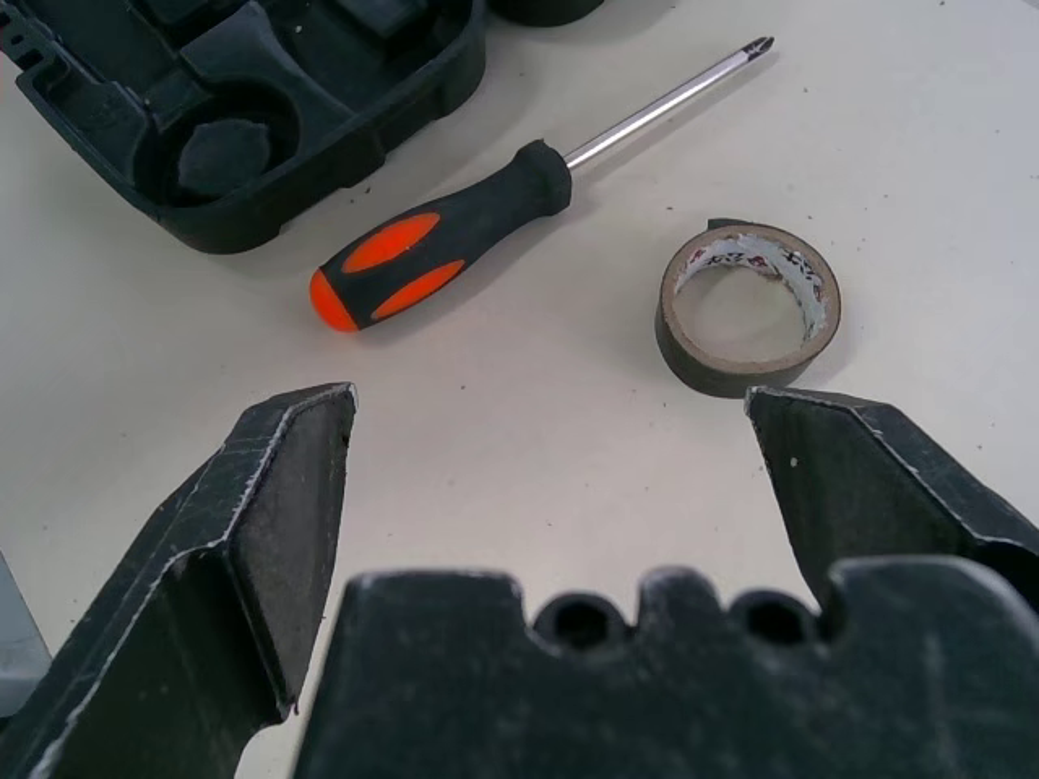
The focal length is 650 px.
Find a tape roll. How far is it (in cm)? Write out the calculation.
Location: (767, 250)
Edge pixels: (677, 375), (808, 244)
Span in the image = √((808 − 677)² + (375 − 244)²) = 185 px
Real span ≈ 5.6 cm
Depth = focal length × real span ÷ span in the image = 650 × 5.6 ÷ 185 = 19.7 cm
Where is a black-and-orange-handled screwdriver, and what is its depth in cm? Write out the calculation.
Location: (392, 268)
Edge pixels: (528, 145), (564, 209)
Span in the image = √((564 − 528)² + (209 − 145)²) = 73 px
Real span ≈ 2.4 cm
Depth = focal length × real span ÷ span in the image = 650 × 2.4 ÷ 73 = 21.4 cm
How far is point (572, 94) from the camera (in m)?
0.243
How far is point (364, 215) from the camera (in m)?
0.232
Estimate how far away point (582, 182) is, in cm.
23.0
